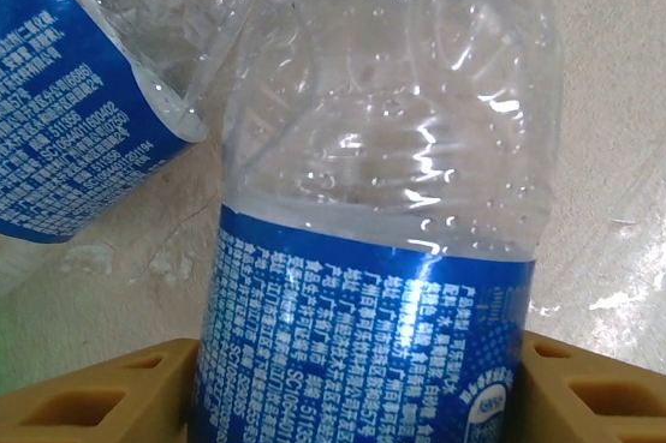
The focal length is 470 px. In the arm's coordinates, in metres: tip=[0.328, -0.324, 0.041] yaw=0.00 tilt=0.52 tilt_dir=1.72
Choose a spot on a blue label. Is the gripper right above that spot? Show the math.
Blue label: at (361, 366)
Spot straight below the gripper: (341, 353)
Error right in the image ≈ 0.006 m
Error up in the image ≈ 0.009 m (measured in the arm's xy plane; from this camera angle, the point appears below the landing spot)
Image right, in the arm's axes = (cos(yaw), sin(yaw)) = (cos(0.00), sin(0.00)) = (1.000, 0.000)
Image up, in the arm's axes = (-sin(yaw), cos(yaw)) = (0.000, 1.000)
Move = error right × image right + error up × image up = 0.006 × (1.000, 0.000) + 0.009 × (0.000, 1.000) = (0.006, 0.009) m
Goal = tip + move = (0.328, -0.324) + (0.006, 0.009) = (0.334, -0.315) m
Length of the move = √(0.006² + 0.009²) = 0.011 m
Lined up (within 0.02 m)? 0.011 < 0.02, so yes
